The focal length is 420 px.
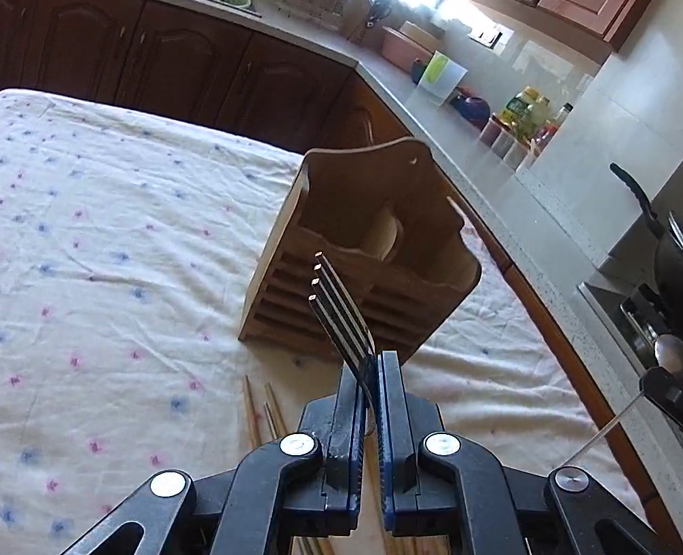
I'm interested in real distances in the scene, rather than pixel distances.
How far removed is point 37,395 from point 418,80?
1.494 m

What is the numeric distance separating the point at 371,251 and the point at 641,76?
91.2cm

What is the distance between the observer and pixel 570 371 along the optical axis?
53.0cm

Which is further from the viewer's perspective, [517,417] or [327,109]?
[327,109]

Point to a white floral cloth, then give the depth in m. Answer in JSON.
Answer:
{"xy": [47, 287], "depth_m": 0.257}

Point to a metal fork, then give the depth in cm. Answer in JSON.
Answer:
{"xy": [335, 304], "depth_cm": 10.6}

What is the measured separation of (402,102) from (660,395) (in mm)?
999

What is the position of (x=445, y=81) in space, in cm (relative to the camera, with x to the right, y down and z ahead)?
(33.2, -63.0, 122.0)

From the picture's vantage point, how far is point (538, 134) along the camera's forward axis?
1151 mm

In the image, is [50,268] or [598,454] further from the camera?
[598,454]

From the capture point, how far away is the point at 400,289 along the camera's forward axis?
0.967ft

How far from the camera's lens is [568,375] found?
1.744 feet

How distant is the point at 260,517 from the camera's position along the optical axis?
2.54 inches

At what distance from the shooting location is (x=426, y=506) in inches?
2.88

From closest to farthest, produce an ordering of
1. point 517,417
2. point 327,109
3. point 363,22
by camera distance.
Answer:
point 517,417, point 327,109, point 363,22

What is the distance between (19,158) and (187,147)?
0.697 feet

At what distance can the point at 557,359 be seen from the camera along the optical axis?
1.757 feet

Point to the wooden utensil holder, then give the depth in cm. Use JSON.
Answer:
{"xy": [366, 260], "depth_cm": 27.7}

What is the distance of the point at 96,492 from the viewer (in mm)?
185

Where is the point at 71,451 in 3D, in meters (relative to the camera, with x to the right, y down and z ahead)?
(-0.159, 0.103, 0.194)
